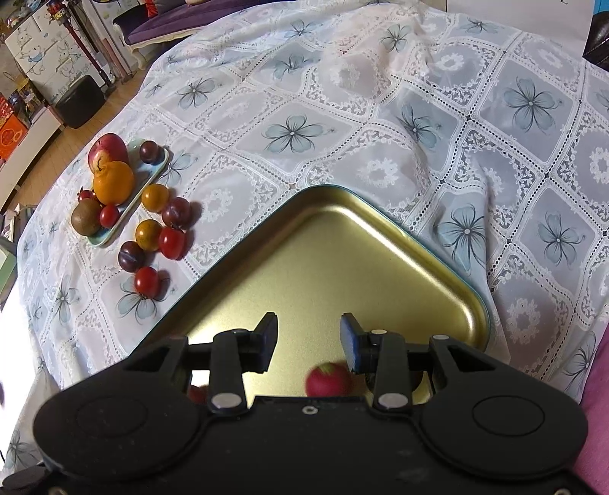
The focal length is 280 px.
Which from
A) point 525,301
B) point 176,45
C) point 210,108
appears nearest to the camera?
point 525,301

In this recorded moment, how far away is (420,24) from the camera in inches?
13.70

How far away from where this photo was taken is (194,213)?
0.30m

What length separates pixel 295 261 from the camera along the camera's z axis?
0.25 meters

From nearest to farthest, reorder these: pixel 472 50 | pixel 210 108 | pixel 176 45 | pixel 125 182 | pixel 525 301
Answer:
pixel 525 301 → pixel 472 50 → pixel 125 182 → pixel 210 108 → pixel 176 45

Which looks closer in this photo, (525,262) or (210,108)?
(525,262)

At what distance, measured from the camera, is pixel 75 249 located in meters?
0.32

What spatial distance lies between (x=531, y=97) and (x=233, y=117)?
0.41m

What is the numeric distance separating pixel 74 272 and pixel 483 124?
589 millimetres

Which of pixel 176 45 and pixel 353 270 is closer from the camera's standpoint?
pixel 353 270

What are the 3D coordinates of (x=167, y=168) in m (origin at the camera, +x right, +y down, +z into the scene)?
(-0.211, -0.119, 0.363)

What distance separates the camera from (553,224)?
255 mm

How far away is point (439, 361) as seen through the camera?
2.85 inches

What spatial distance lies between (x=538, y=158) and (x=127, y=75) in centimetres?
263.6

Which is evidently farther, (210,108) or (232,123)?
(210,108)

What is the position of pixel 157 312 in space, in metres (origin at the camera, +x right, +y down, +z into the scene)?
(-0.162, 0.066, 0.259)

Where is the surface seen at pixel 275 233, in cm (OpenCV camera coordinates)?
(-3.3, -1.4, 25.3)

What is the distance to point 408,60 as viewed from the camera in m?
0.32

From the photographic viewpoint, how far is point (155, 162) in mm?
372

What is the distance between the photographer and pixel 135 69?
167.6cm

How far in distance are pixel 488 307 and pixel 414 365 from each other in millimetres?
156

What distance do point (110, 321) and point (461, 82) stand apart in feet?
1.67

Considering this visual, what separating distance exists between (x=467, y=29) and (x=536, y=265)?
35.7cm
